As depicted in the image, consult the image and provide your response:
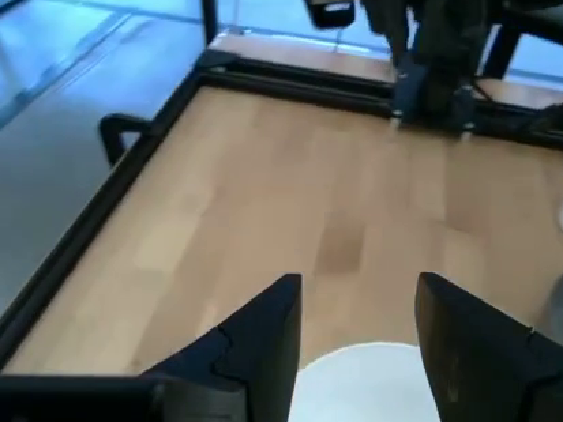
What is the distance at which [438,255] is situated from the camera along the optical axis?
0.485 metres

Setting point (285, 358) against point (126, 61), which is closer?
point (285, 358)

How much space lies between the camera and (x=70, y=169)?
1.867 metres

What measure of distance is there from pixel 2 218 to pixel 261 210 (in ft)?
4.987

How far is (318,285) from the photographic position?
0.458 metres

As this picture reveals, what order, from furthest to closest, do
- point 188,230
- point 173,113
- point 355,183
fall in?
1. point 173,113
2. point 355,183
3. point 188,230

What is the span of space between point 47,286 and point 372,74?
565 millimetres

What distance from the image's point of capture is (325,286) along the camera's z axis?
0.456 m

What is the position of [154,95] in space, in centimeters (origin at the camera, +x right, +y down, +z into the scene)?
(-61.8, -56.6, 223.2)

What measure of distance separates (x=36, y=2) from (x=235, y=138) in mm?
2957

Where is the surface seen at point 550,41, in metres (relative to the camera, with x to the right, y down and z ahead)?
(0.525, -0.333, 0.818)

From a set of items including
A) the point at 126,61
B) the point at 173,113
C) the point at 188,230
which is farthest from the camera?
the point at 126,61

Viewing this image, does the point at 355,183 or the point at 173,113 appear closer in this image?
the point at 355,183

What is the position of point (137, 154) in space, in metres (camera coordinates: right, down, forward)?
(-0.182, -0.072, 0.578)

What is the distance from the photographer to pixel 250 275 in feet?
1.527

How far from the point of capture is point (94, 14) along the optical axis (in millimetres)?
2814

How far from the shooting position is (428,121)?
0.637 metres

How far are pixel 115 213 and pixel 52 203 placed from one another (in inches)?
54.48

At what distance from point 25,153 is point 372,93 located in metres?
1.734

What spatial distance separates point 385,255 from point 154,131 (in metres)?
0.340

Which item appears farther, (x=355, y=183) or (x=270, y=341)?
(x=355, y=183)

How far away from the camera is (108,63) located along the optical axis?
2.431 metres

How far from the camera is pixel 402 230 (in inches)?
20.08
